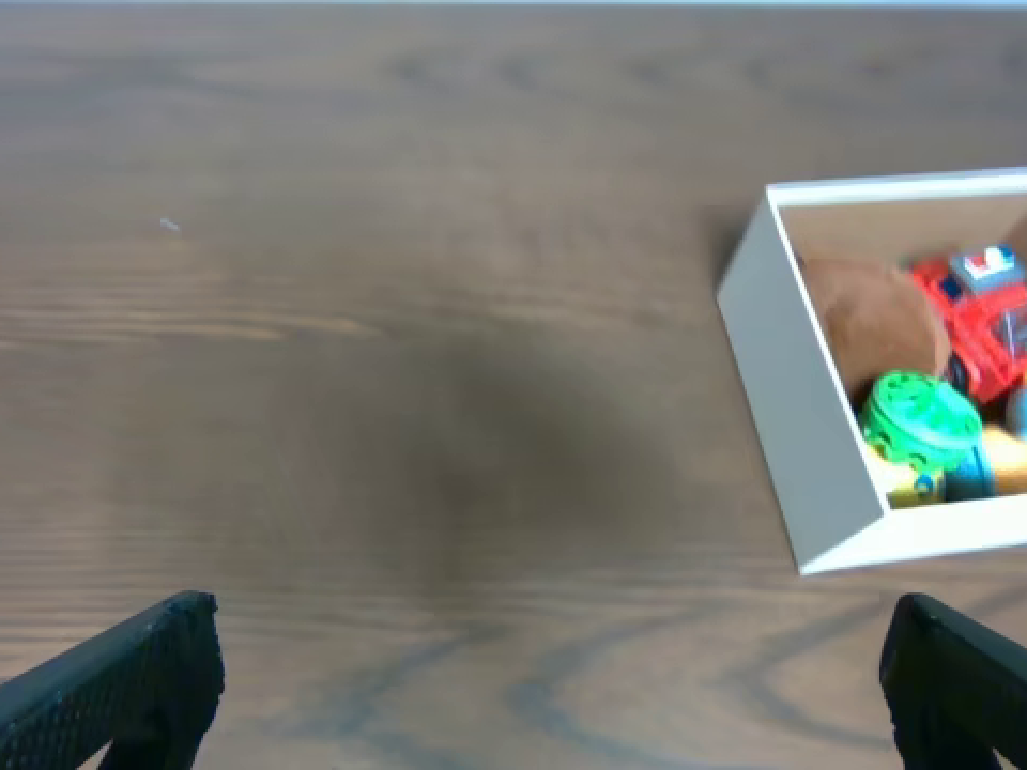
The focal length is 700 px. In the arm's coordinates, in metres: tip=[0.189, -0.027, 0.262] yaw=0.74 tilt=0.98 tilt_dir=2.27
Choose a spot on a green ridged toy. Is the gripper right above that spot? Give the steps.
Green ridged toy: pixel (918, 420)
Going straight down, the gripper lands at: (502, 739)
Offset right in the picture ≈ 0.191 m
Offset up in the picture ≈ 0.133 m
Picture right, in the arm's axes = (cos(yaw), sin(yaw)) = (cos(0.74), sin(0.74)) = (0.738, 0.674)
Picture up, in the arm's axes = (-sin(yaw), cos(yaw)) = (-0.674, 0.738)
Move = offset right * picture right + offset up * picture up = 0.191 * (0.738, 0.674) + 0.133 * (-0.674, 0.738) = (0.051, 0.227) m
New position = tip + move = (0.189, -0.027) + (0.051, 0.227) = (0.240, 0.200) m
Distance to move = sqrt(0.051^2 + 0.227^2) = 0.233 m
Lined up (within 0.02 m)? 0.233 >= 0.02, so no
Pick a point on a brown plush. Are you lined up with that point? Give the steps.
Brown plush: pixel (876, 313)
Going straight down, the gripper lands at: (502, 739)
Offset right in the picture ≈ 0.185 m
Offset up in the picture ≈ 0.195 m
Picture right, in the arm's axes = (cos(yaw), sin(yaw)) = (cos(0.74), sin(0.74)) = (0.738, 0.674)
Picture up, in the arm's axes = (-sin(yaw), cos(yaw)) = (-0.674, 0.738)
Move = offset right * picture right + offset up * picture up = 0.185 * (0.738, 0.674) + 0.195 * (-0.674, 0.738) = (0.005, 0.269) m
New position = tip + move = (0.189, -0.027) + (0.005, 0.269) = (0.194, 0.242) m
Distance to move = sqrt(0.005^2 + 0.269^2) = 0.269 m
Lined up (within 0.02 m)? 0.269 >= 0.02, so no
